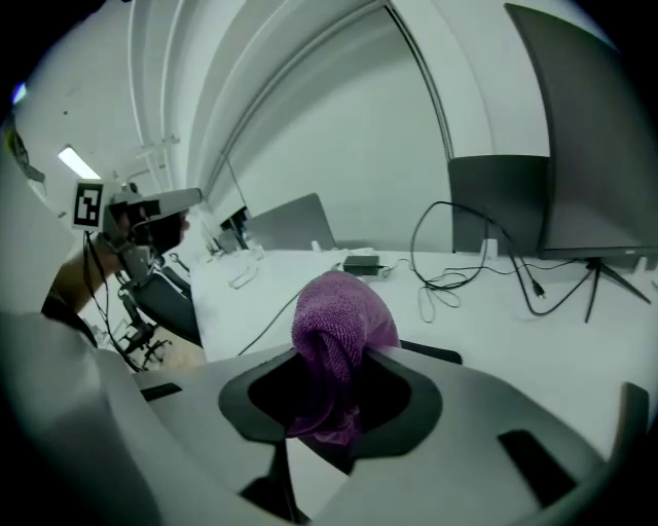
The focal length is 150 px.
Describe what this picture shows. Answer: A gripper holds a fuzzy purple cloth over a white desk with monitors and black cables, while a person's arm and another device can be seen at the left.
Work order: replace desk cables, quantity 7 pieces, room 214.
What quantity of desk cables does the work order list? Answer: 7 pieces
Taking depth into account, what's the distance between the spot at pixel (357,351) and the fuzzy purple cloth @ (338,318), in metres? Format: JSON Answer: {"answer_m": 0.022}
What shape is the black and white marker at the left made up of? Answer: It is a square with a blocky black and white pattern.
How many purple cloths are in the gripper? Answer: Just one
